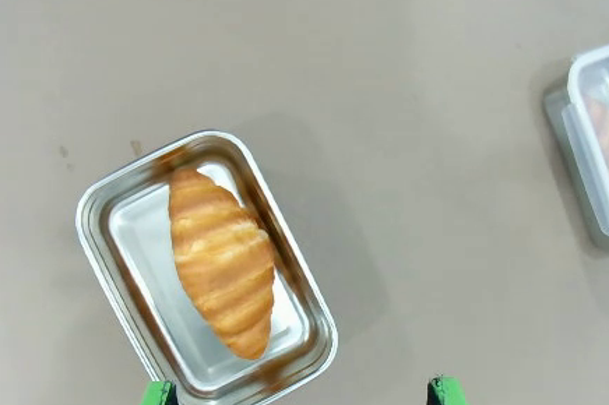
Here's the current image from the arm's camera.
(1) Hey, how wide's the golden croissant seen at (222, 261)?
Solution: 3 inches
